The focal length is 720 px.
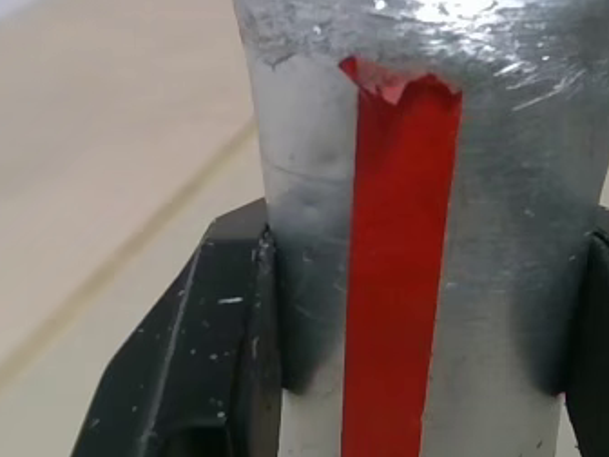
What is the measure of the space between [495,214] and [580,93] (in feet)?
0.046

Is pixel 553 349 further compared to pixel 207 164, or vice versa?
pixel 207 164

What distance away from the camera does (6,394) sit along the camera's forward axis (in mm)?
235

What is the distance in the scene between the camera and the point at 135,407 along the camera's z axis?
0.065 metres

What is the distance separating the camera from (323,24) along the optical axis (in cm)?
6.5

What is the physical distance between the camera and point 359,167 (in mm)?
65

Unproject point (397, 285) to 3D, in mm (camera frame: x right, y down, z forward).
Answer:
(9, 5, 69)

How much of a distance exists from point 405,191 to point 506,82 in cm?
1.3

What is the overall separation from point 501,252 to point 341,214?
16 millimetres

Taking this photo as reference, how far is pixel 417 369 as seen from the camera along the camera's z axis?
7.4cm

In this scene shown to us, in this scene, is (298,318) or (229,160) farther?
(229,160)

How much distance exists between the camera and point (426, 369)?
7.4cm

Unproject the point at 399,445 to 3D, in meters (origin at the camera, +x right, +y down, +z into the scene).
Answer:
(0.011, 0.024, 0.079)

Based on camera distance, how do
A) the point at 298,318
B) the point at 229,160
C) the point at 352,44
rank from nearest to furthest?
the point at 352,44, the point at 298,318, the point at 229,160

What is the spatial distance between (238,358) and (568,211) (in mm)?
36

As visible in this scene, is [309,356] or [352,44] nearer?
[352,44]

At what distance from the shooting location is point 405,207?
6.6cm

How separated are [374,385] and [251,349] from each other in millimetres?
15

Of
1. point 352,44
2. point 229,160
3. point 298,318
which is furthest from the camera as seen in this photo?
point 229,160

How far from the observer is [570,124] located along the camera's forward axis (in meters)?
0.066

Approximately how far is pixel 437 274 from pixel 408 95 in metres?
0.018

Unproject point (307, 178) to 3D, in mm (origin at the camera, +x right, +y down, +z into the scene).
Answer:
(0, -5, 74)

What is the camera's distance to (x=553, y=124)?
0.213 ft
